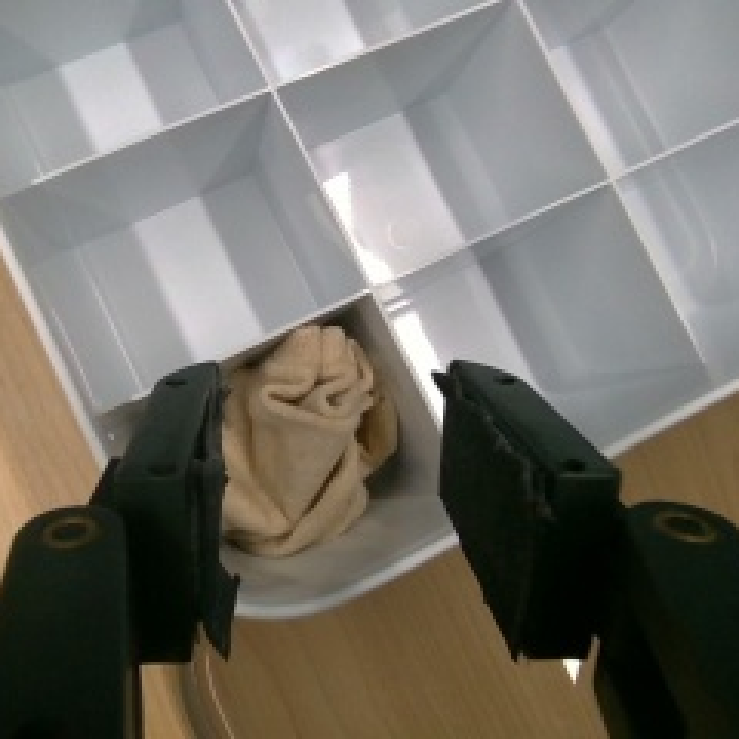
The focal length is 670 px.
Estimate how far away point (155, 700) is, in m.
0.217
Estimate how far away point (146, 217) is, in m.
0.229
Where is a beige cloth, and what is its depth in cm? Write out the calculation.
Position in the image: (312, 435)
Edges: (309, 327), (309, 543)
Span in pixels = 543 - 327 = 216 px
True span ~ 5.8 cm
Depth = focal length * true span / span in pixels = 670 * 5.8 / 216 = 18.0 cm
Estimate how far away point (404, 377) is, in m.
0.186
